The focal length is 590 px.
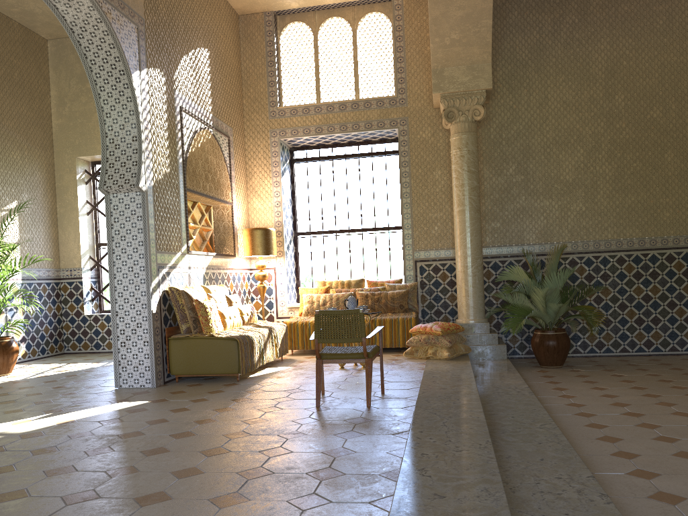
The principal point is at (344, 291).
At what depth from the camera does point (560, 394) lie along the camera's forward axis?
9326 millimetres

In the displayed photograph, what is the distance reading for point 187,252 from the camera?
1083cm

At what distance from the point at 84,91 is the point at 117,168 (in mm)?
7019

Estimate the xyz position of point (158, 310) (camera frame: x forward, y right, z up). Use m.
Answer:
(9.64, -3.01, -0.31)

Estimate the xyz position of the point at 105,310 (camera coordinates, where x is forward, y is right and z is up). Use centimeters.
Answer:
(1563, -626, -51)

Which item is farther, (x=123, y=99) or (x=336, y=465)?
(x=123, y=99)

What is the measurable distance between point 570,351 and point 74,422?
10.1 m

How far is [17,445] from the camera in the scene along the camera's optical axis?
6.21 m

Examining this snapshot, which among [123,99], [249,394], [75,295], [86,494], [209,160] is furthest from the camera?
[75,295]

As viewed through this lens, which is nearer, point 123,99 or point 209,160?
point 123,99

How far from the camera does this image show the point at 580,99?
42.4 ft

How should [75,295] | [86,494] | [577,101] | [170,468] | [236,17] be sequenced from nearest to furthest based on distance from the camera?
[86,494] < [170,468] < [577,101] < [236,17] < [75,295]

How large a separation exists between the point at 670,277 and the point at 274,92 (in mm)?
9768

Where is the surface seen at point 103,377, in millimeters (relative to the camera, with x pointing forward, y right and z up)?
(10842, -4378, -1568)

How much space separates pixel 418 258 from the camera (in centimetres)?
1360

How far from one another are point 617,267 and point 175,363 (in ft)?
30.8

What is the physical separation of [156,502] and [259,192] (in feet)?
34.7

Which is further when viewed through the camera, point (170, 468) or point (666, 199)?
point (666, 199)

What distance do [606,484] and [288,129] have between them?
11.0m

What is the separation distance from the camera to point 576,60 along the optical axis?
12.9 metres

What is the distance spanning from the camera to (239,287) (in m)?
13.4

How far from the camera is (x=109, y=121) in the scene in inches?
368

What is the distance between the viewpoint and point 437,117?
13446 millimetres
